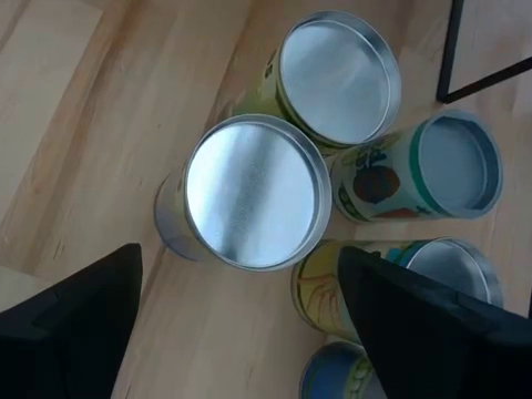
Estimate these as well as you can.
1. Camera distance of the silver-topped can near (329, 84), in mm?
172mm.
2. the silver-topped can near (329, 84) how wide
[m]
0.066m.
